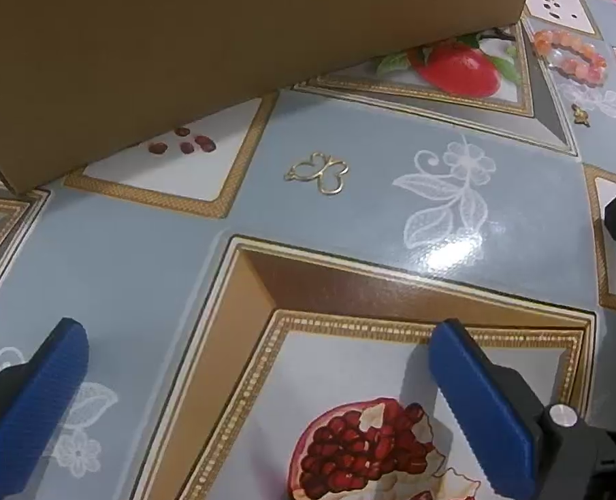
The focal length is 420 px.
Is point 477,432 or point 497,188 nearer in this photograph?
point 477,432

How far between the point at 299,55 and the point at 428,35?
0.253 feet

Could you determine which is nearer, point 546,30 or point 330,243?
point 330,243

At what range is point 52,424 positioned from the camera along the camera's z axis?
7.8cm

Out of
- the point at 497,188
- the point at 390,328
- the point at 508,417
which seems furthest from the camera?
the point at 497,188

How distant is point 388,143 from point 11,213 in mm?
147

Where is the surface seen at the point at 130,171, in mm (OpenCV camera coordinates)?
(-64, -28, 141)

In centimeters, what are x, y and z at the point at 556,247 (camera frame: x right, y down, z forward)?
(9.2, 0.1, 13.5)

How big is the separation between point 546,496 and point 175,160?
147 mm

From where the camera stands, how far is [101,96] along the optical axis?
11.9cm

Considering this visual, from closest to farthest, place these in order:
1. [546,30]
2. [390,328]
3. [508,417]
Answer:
[508,417]
[390,328]
[546,30]

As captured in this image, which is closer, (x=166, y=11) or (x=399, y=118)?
(x=166, y=11)

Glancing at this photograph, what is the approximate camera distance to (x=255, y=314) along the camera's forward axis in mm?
118

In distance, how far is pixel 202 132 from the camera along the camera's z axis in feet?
0.495

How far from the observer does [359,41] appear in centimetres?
16.4

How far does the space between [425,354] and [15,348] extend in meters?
0.123

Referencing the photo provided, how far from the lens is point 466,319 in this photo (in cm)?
12.1

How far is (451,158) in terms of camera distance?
0.152 metres

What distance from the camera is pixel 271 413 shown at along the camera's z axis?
4.14 inches

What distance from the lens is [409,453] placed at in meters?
0.102

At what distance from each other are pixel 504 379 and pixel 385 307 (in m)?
0.045

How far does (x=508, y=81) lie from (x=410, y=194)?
101mm

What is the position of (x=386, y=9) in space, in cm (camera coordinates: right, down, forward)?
(3.7, -10.0, 15.5)
